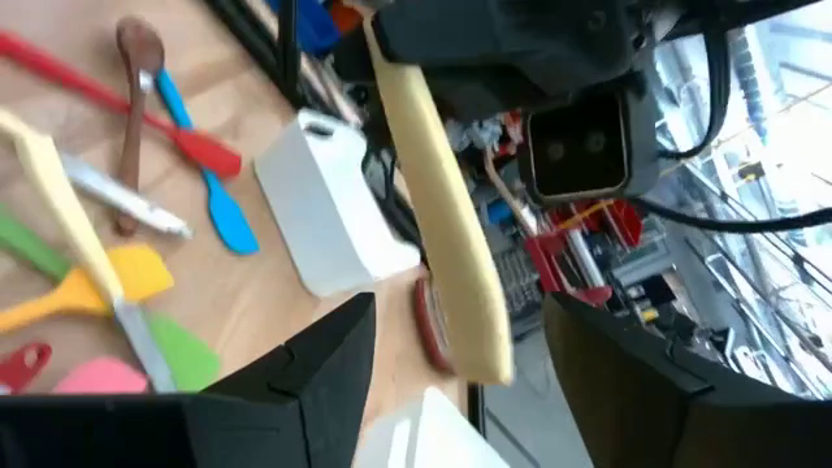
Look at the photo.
Q1. Using the usual image convention with the origin at the top-left corner, which has a greater row index: the yellow spatula at pixel (73, 298) or the brown spoon at pixel (137, 38)?
A1. the yellow spatula

Q2. If the yellow spatula at pixel (73, 298) were dragged vertically to the bottom of the photo, would the bottom-right quarter contain it?
A2. no

Q3. Suppose the brown spoon at pixel (137, 38) gets flicked horizontally so it crosses the whole picture before leaving. Does it go left or right?
A3. right

Q4. If depth keying removed only the more distant of the yellow spatula at pixel (73, 298) and the brown spoon at pixel (137, 38), would the brown spoon at pixel (137, 38) disappear from the picture?
A4. yes

Q5. If the rule is 'grab the brown spoon at pixel (137, 38) unless it is farther from the camera than the yellow spatula at pixel (73, 298)', should the brown spoon at pixel (137, 38) be grabbed?
A5. no

Q6. Which vertical edge of the frame is not the closest one to the brown spoon at pixel (137, 38), right or left?
A6. right

